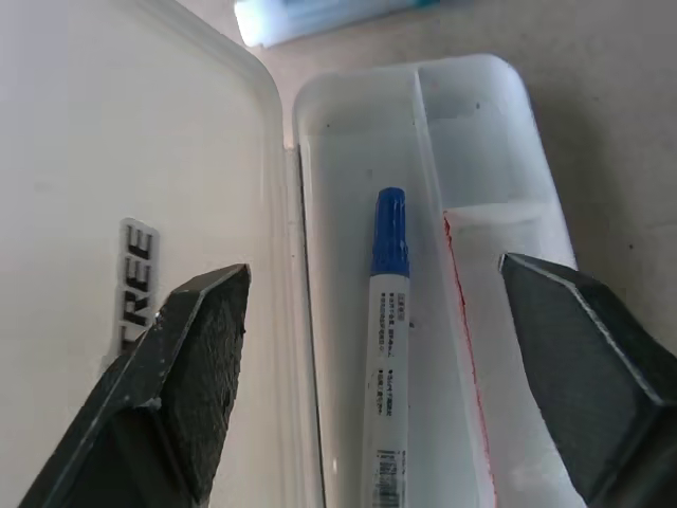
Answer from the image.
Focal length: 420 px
**Question:** What's the distance to the blue cap at column 390, row 235 from the camera position, in centimetres? Number only.
**Answer:** 13.7

**Question:** quick check: the spot at column 385, row 175 or the spot at column 552, row 357 closer to cam?
**Answer:** spot at column 552, row 357

**Question:** Distance from camera: which is greater, the spot at column 414, row 197 or the spot at column 219, row 313?
**Answer:** spot at column 414, row 197

**Question:** Is it the case that the spot at column 120, row 370 lies farther from the camera than the spot at column 385, row 187? (Y/N)
**Answer:** N.

**Question:** what depth is the spot at column 349, row 476 at
Measure in centimetres. Number only.
**Answer:** 12.2

**Question:** how far the blue cap at column 390, row 235 from the spot at column 385, row 187
Measure in centimetres. Number only.
**Answer:** 2.3

**Question:** I want to know how far the spot at column 349, row 476 is from the spot at column 120, row 370. Measure in centimetres. Number only.
**Answer:** 8.5

